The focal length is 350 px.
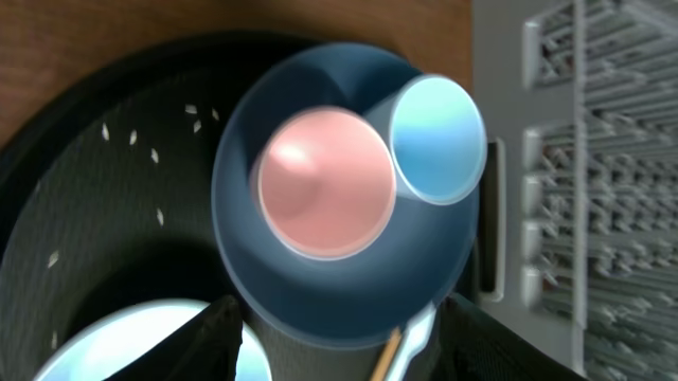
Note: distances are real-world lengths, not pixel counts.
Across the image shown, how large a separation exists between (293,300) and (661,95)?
51.5 centimetres

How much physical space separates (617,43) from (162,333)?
21.04 inches

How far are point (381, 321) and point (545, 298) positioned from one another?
5.78 inches

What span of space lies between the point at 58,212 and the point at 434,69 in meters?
0.310

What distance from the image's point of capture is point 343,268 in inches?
10.79

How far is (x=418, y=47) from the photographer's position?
317 mm

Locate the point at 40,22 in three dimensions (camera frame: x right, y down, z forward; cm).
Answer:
(-17.1, -9.6, 19.4)

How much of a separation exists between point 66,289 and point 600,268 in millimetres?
522

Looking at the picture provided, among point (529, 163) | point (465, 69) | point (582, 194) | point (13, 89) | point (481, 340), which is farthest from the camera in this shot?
point (465, 69)

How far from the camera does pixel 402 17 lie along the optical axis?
0.308 metres

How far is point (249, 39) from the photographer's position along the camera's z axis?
0.749ft

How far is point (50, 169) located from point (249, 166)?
4.30 inches

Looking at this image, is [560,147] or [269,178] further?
[560,147]

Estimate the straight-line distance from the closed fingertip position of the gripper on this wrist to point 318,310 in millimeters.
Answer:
155

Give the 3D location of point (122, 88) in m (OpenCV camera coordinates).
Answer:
(-0.129, -0.061, 0.200)

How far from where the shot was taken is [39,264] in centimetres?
19.0

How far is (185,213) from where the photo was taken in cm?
22.4

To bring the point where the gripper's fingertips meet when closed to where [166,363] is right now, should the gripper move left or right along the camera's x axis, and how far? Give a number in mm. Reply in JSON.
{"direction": "left", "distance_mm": 29}

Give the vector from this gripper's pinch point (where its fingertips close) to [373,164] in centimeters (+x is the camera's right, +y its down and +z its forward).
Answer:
(1.9, -4.9, 10.5)

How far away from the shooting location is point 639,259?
460 mm

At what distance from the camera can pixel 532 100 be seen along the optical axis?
292mm

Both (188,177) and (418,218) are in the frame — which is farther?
(418,218)

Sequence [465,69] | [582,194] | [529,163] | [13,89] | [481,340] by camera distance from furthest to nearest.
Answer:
[465,69], [529,163], [582,194], [13,89], [481,340]

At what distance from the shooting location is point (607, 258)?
42.2 centimetres

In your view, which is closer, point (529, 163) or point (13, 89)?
point (13, 89)

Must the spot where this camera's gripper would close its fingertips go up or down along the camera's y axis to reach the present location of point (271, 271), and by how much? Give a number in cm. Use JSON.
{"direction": "down", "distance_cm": 2.3}

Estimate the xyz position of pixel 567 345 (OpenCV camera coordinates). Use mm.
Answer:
(175, 119, 263)
